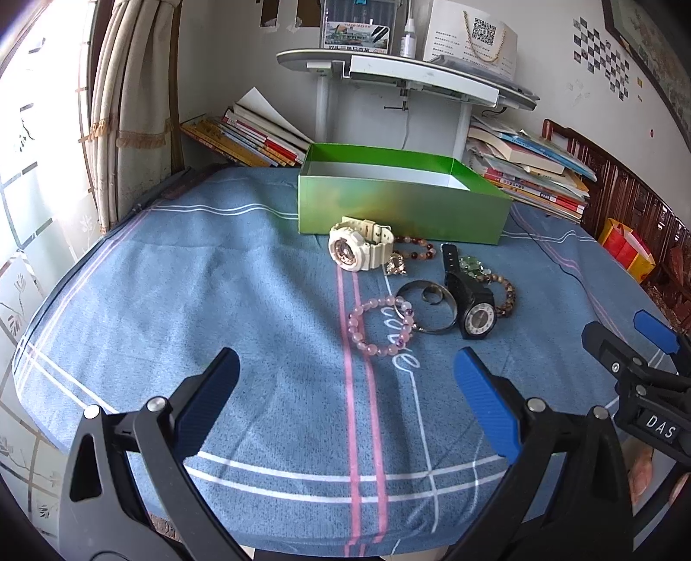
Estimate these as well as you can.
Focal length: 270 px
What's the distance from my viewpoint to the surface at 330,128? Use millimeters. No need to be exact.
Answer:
~597 mm
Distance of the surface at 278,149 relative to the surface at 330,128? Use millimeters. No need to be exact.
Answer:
~186 mm
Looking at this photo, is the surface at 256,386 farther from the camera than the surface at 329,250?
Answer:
no
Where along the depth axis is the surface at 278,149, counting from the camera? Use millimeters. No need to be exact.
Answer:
~487 mm
